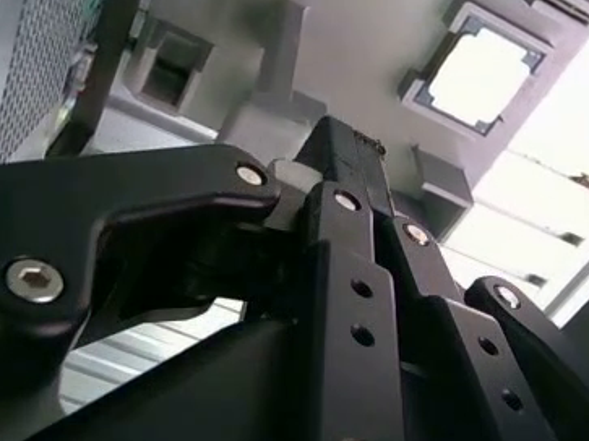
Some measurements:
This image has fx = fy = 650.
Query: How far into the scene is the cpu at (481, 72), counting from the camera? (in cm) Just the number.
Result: 33.8
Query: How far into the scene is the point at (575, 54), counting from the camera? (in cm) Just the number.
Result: 34.4
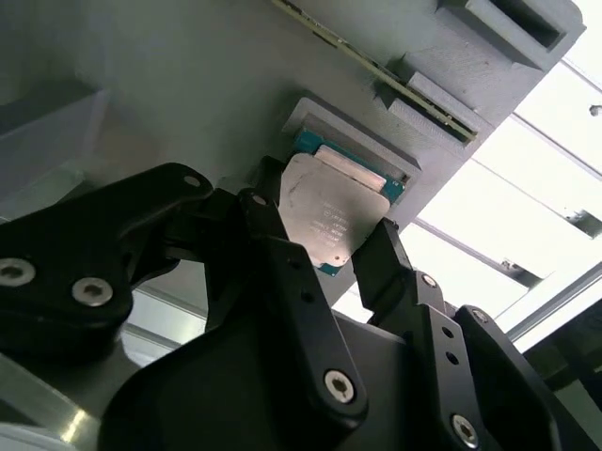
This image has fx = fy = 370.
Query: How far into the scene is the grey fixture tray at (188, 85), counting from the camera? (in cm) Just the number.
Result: 14.8
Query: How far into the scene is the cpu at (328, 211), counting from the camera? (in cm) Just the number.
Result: 14.7
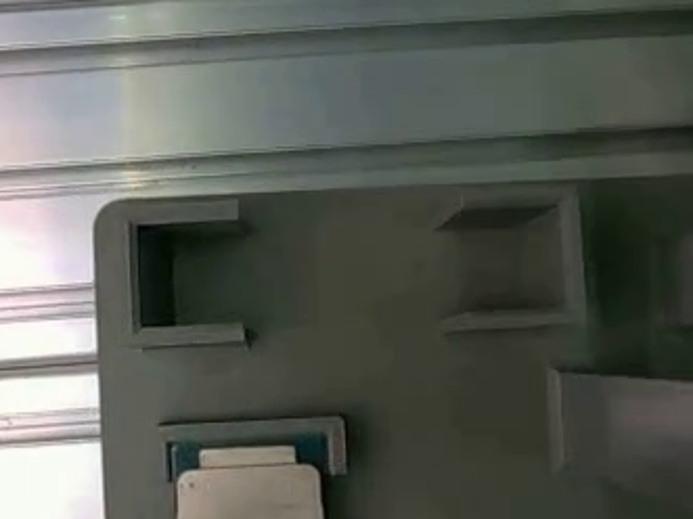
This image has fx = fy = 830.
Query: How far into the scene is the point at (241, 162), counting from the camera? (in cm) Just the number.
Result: 27.2
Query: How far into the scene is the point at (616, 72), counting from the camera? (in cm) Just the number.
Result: 28.5
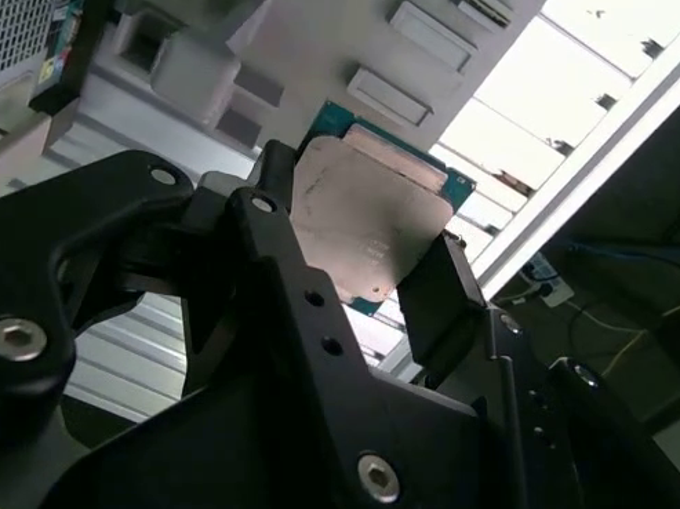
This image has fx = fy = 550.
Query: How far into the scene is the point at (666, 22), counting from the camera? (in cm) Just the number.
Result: 33.9
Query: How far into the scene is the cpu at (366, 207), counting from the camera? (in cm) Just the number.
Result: 14.5
